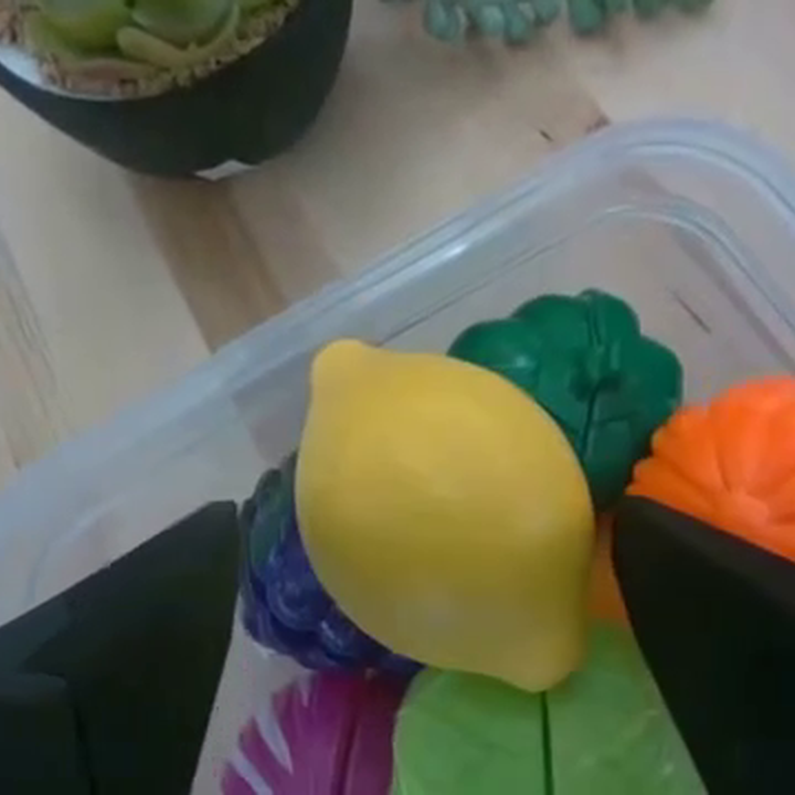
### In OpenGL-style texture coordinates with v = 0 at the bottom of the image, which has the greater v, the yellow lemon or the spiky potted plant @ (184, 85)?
the spiky potted plant

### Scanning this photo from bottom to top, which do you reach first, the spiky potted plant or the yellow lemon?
the yellow lemon

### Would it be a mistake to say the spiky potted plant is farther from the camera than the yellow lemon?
no

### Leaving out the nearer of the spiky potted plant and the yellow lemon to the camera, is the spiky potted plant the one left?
yes

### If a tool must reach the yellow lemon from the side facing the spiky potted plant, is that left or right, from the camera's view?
left

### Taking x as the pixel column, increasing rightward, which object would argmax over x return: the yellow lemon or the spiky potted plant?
the yellow lemon

